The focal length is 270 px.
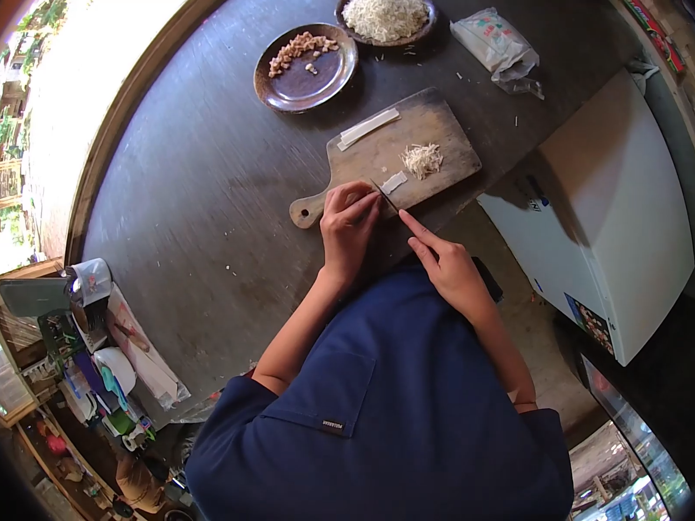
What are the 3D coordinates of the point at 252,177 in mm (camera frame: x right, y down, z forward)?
(-181, -155, 465)

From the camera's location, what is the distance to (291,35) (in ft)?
1.181

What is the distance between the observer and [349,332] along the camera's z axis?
0.339 metres

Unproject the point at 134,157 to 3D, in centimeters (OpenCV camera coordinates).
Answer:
(-59.6, -27.4, 52.0)

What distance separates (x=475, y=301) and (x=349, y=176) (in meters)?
0.271

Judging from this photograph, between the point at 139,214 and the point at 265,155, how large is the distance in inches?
16.94

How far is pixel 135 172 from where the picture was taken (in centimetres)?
52.9

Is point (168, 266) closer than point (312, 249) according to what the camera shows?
No

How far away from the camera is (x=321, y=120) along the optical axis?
0.417 m

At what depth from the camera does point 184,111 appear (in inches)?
18.11

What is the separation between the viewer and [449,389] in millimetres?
231

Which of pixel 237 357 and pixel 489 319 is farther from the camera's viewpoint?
pixel 237 357

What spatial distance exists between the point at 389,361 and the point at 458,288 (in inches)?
5.34

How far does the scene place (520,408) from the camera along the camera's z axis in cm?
30.5

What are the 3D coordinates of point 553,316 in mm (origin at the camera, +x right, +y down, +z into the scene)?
(1259, 362, 1252)

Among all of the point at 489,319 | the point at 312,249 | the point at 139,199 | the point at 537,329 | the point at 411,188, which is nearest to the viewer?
the point at 489,319

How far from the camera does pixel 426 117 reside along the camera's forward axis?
371mm

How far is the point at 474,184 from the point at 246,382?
470 mm

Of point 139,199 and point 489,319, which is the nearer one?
point 489,319

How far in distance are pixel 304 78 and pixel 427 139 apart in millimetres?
247

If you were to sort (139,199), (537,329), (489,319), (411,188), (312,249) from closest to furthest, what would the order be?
(489,319) < (411,188) < (312,249) < (139,199) < (537,329)

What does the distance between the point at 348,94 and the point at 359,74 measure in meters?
0.046

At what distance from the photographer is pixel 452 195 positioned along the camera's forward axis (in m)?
0.403
